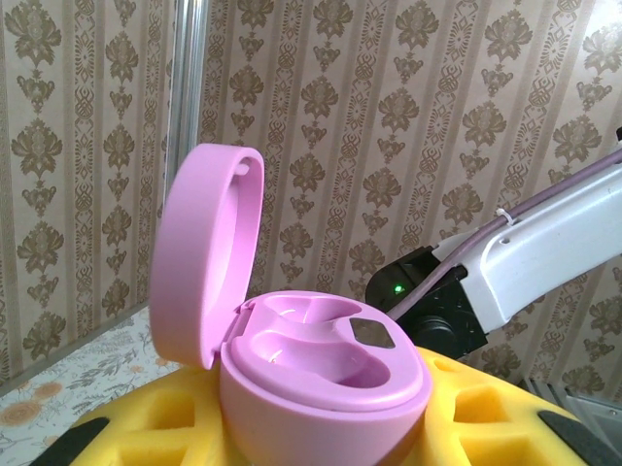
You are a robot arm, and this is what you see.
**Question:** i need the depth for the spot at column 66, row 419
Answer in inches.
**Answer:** Approx. 17.4 in

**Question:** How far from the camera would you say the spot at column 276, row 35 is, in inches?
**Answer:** Approx. 26.3 in

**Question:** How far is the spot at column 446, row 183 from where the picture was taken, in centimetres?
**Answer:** Approx. 65.3 cm

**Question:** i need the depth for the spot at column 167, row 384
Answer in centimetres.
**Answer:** Approx. 7.0 cm

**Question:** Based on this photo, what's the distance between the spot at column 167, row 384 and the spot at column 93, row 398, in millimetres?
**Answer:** Approx. 517 mm

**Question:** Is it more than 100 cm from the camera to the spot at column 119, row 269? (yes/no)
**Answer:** No

